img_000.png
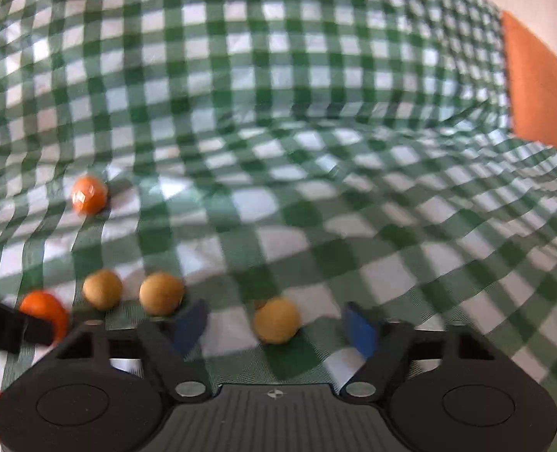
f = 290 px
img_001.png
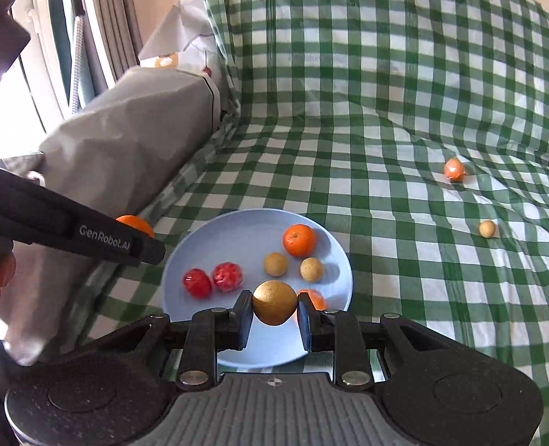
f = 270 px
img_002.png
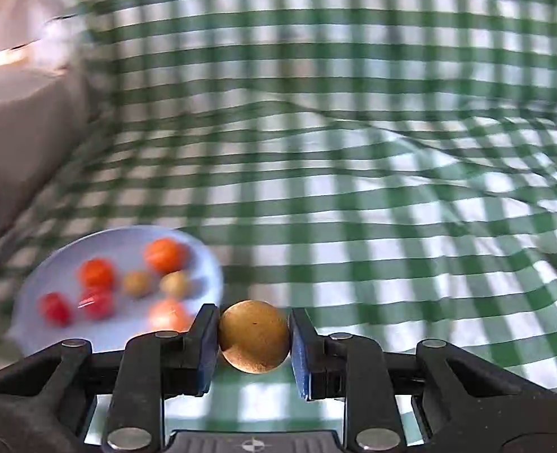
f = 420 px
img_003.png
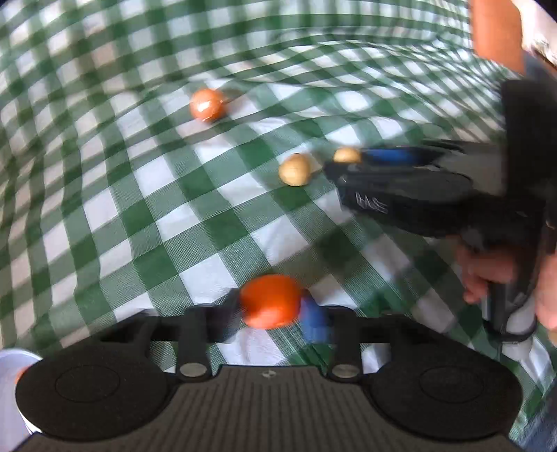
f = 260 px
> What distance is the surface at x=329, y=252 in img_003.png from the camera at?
181 mm
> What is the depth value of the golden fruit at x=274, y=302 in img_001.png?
126 mm
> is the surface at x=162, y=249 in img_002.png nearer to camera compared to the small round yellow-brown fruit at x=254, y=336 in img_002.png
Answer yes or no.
No
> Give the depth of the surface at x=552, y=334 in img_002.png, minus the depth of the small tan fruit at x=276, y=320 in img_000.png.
169 mm
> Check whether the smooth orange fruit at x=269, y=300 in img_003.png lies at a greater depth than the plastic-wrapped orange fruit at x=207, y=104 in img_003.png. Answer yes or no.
No
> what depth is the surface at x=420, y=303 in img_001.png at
255 mm
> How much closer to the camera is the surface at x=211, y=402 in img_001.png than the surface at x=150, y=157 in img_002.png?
552 mm
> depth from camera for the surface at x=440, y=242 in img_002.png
433 mm
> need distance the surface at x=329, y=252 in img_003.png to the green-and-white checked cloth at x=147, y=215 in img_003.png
146 mm
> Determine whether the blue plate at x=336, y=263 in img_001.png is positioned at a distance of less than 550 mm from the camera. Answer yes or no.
Yes
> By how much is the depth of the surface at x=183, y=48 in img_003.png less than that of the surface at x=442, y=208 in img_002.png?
171 mm
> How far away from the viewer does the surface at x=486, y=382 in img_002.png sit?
77 mm
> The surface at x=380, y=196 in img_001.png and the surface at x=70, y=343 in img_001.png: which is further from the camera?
The surface at x=380, y=196 in img_001.png
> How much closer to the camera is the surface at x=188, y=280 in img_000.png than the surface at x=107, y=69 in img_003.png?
81 mm
